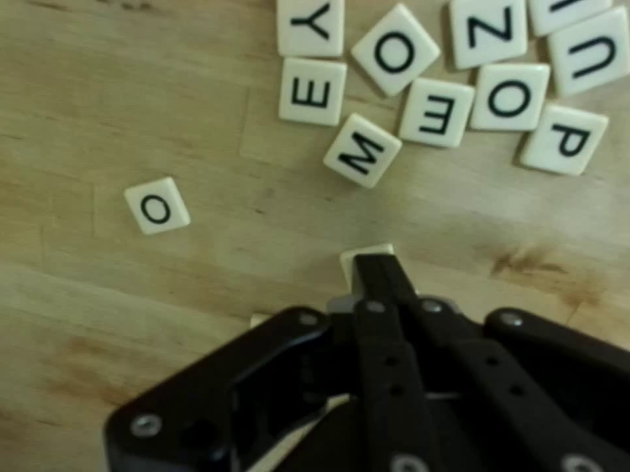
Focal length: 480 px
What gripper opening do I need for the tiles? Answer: Around 1.9 cm.
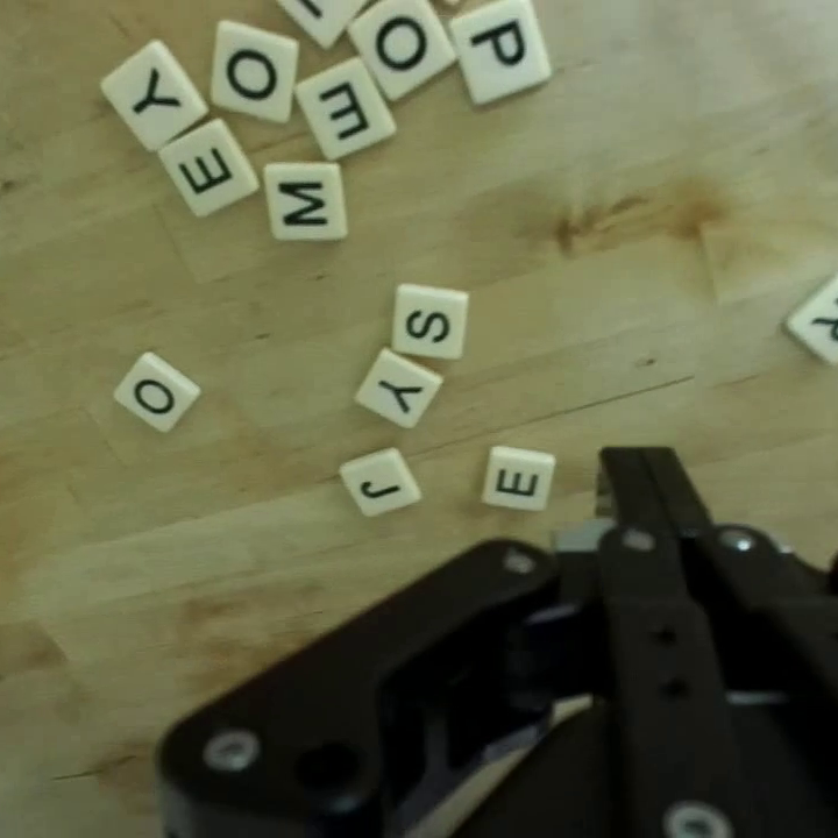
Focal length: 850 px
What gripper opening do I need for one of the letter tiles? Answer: Around 1.9 cm.
